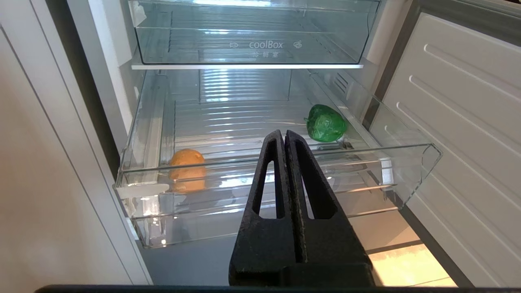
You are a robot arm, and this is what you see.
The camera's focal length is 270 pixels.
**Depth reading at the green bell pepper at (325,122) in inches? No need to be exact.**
22 in from the camera.

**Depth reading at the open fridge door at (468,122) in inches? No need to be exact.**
14 in from the camera.

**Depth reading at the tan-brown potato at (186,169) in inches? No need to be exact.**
13 in from the camera.

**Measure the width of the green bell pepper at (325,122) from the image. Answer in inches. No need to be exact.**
Approximately 3 in.

